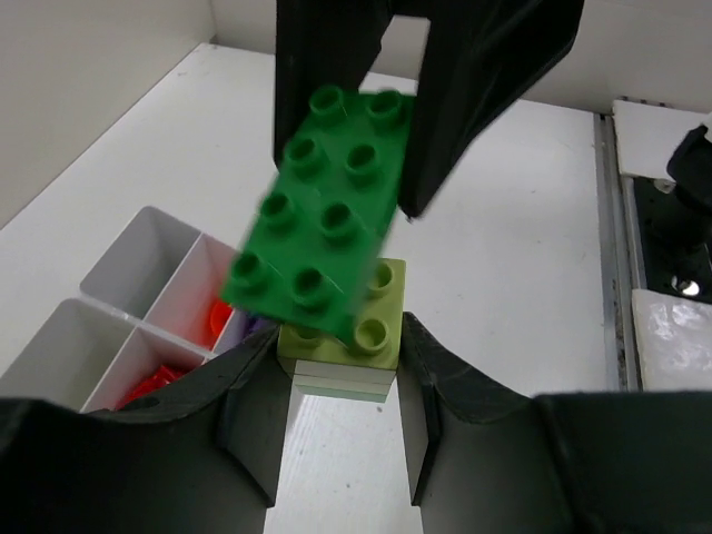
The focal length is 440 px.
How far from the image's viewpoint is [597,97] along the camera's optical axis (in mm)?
718

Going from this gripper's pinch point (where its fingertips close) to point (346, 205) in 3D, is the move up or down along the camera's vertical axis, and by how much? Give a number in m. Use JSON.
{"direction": "up", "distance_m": 0.031}

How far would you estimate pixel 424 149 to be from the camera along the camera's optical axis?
0.328ft

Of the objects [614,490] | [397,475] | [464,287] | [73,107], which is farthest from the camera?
[73,107]

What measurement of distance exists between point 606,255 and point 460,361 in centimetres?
50.6

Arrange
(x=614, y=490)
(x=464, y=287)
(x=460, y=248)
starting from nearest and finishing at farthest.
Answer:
(x=614, y=490), (x=464, y=287), (x=460, y=248)

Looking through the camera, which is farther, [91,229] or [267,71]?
[267,71]

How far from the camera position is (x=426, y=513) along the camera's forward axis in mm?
84

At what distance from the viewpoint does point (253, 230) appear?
0.325ft

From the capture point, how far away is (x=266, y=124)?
0.650 meters

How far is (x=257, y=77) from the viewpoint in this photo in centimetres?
72.5

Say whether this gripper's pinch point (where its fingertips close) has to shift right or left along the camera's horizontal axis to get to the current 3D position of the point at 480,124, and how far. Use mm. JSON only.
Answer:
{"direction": "right", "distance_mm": 39}

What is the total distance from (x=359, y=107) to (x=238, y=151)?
0.540 meters

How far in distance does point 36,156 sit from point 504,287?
0.582 meters

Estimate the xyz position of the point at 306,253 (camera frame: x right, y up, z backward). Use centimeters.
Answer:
(-1.1, 0.4, -9.5)

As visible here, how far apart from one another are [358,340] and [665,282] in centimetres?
51.5

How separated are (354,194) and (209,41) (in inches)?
34.54

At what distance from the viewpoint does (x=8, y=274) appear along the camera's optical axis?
472mm

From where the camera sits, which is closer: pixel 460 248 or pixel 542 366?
pixel 542 366

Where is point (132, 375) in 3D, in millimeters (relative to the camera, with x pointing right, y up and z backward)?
(-166, -75, -317)

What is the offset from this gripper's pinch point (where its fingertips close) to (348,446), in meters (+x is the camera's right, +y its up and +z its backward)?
(-0.003, -0.135, -0.229)

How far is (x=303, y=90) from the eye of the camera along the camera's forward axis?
0.371ft

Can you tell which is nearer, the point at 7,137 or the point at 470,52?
the point at 470,52

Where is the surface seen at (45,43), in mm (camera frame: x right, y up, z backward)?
(-367, 267, -503)

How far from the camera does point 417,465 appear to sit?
0.298ft

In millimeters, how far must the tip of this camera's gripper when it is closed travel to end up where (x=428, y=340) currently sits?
44

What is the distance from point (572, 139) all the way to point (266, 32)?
572 millimetres
